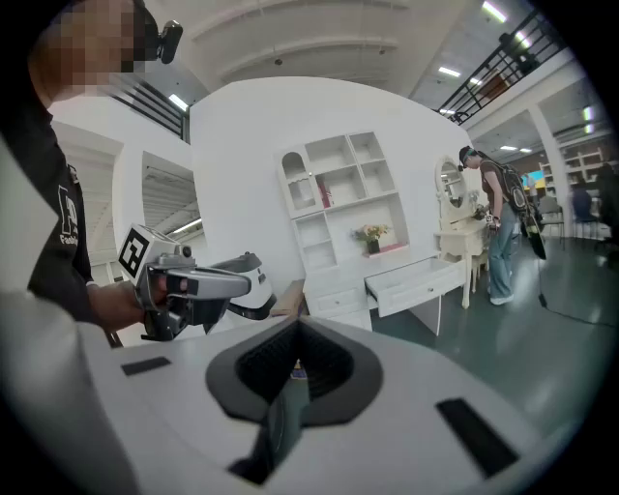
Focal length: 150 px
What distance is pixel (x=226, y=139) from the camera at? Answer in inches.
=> The camera is 57.4 in from pixel (x=226, y=139).
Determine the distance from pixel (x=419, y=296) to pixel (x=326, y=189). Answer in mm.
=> Straight line: 1072 mm.
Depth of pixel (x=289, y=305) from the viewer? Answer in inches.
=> Its depth is about 39.0 in.
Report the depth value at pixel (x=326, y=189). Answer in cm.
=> It's roughly 125.5 cm from the lens.
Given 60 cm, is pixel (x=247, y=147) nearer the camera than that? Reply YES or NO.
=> NO.
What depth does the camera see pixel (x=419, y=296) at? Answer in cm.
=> Around 62.3 cm.
